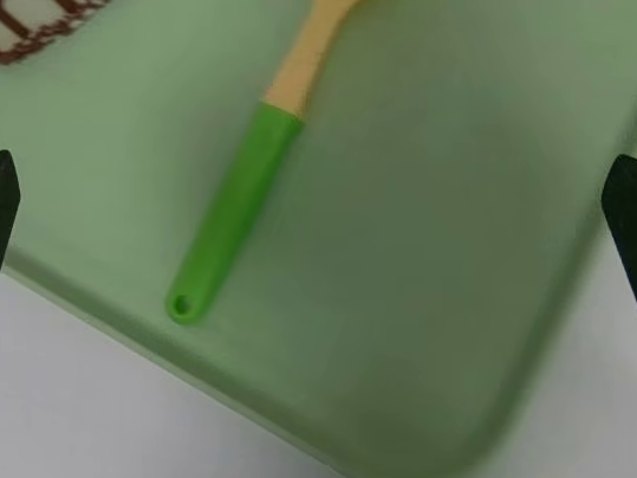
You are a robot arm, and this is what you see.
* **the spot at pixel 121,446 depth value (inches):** 10.1
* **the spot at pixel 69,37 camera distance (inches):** 11.2
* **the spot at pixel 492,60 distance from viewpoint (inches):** 9.9
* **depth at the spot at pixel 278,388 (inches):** 9.8
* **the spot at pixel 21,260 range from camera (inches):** 10.8
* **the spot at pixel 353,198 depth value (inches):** 10.0
